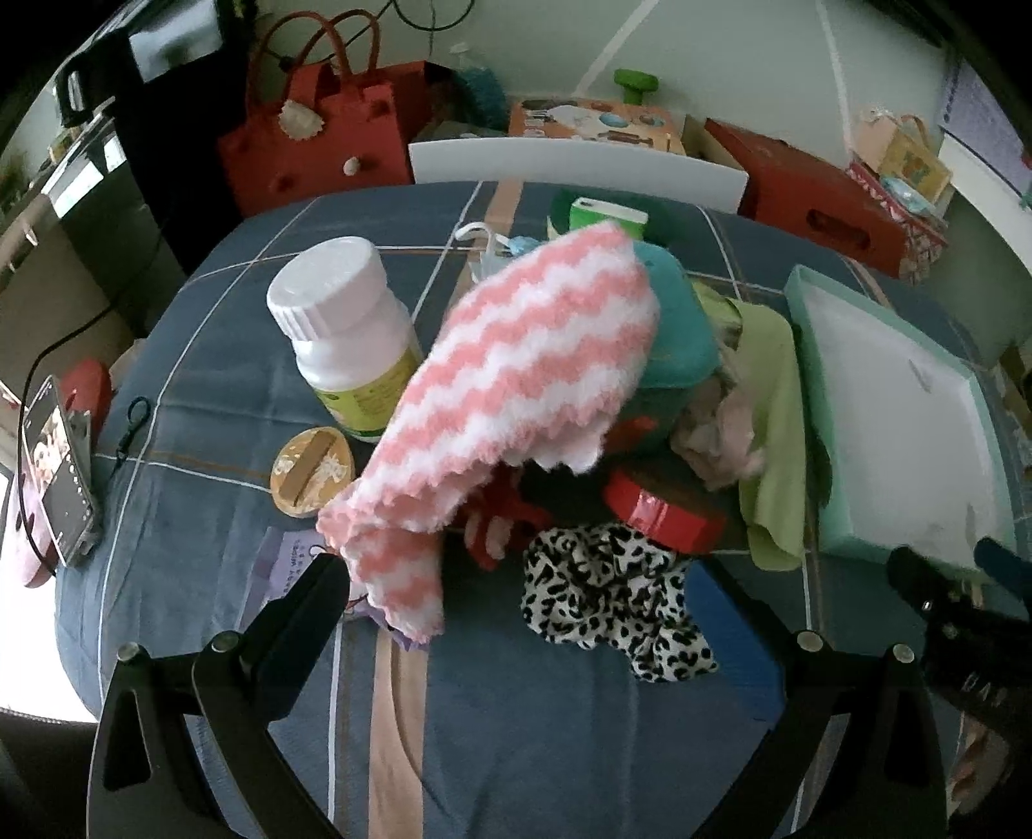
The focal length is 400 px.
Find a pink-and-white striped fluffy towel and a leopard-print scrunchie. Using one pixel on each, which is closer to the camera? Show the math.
Pink-and-white striped fluffy towel: at (516, 375), depth ≈ 11.6 cm
Leopard-print scrunchie: at (612, 600), depth ≈ 15.1 cm
Compare the depths: 11.6 < 15.1
Closer to the camera: pink-and-white striped fluffy towel
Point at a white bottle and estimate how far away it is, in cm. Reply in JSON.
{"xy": [343, 328], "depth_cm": 14.0}
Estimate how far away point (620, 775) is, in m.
0.125
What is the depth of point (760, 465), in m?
0.161
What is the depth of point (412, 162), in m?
0.382
